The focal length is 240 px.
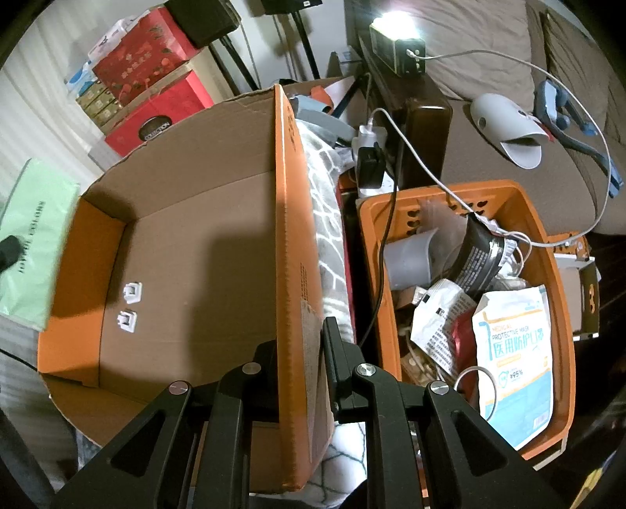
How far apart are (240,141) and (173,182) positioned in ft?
0.321

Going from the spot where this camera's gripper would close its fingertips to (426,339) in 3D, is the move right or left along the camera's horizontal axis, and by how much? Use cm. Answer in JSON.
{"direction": "right", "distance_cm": 11.2}

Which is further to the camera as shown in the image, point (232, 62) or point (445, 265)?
point (232, 62)

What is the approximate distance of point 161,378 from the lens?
174 mm

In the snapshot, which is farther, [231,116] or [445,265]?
[445,265]

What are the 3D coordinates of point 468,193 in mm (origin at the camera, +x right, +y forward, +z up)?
(198, 242, 83)

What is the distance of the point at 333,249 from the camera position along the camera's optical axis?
211 mm

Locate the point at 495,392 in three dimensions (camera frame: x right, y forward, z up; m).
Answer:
(0.162, 0.137, -0.114)

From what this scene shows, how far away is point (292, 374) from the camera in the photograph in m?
0.068

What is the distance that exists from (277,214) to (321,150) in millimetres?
210

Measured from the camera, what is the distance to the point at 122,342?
20.3 cm

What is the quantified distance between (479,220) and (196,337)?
28.7cm

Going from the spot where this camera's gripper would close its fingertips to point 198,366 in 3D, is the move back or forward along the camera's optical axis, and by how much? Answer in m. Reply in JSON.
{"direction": "forward", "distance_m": 0.042}

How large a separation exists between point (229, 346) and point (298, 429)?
0.407ft

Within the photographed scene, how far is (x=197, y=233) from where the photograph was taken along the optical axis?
232 millimetres

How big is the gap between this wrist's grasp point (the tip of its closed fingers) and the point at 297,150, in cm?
11.8

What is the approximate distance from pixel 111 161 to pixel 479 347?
0.992 m

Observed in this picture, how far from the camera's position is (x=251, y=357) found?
0.165m

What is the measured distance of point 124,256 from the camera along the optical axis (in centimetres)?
25.7

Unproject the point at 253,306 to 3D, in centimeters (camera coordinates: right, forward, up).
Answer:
(-4.2, 18.2, -3.6)

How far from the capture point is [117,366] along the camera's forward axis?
0.625ft

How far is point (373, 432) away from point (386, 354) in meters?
0.165

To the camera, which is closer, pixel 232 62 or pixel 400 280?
pixel 400 280

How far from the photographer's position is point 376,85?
0.421m

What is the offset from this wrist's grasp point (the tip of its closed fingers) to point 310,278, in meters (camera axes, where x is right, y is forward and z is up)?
(0.000, -0.008, 0.027)

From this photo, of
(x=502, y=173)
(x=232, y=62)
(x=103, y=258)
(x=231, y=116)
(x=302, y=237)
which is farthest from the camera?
(x=232, y=62)

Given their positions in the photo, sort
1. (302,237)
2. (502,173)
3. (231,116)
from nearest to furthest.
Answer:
(302,237)
(231,116)
(502,173)
